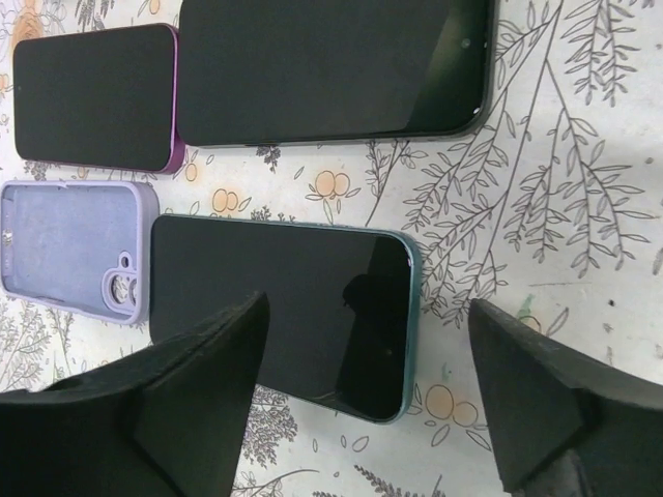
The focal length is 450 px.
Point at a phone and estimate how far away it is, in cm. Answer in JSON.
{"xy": [94, 78], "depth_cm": 23.5}
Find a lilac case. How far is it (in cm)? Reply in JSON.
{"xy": [73, 223], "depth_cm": 26.2}
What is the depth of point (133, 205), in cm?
23.4
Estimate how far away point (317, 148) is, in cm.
18.0
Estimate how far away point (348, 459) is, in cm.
18.3
